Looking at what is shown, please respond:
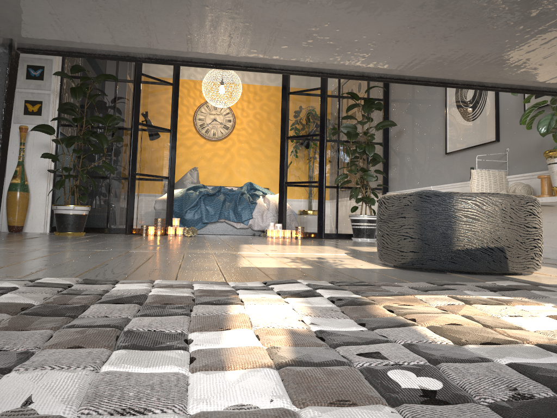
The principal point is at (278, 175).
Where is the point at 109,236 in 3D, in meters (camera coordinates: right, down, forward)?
(-1.66, 0.59, 4.74)

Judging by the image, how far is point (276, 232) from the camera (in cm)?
550

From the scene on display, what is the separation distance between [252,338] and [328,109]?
549 centimetres

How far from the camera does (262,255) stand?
2.73 meters

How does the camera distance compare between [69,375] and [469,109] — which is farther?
[469,109]

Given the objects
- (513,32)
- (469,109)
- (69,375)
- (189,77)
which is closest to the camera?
(69,375)

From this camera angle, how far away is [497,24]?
2.03 ft

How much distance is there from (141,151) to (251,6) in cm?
491

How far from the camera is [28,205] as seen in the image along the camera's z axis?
16.5 ft

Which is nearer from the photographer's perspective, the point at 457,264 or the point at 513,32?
the point at 513,32

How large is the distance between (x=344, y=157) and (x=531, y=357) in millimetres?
5423

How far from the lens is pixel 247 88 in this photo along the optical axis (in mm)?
8622

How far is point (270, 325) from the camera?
0.79 meters

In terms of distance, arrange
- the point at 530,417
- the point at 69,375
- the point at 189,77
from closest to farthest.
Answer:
the point at 530,417 → the point at 69,375 → the point at 189,77

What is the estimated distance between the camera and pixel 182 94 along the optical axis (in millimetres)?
8413

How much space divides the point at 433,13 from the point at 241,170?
7.93 m

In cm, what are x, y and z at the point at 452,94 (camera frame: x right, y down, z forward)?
(167, -78, 460)

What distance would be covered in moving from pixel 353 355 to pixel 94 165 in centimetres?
537

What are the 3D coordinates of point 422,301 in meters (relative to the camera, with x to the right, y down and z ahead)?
(0.33, 0.29, 1.10)

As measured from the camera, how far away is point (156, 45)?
2.41 feet

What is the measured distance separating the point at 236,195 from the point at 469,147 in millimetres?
3118

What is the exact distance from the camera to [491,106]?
157 inches

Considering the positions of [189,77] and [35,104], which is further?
[189,77]
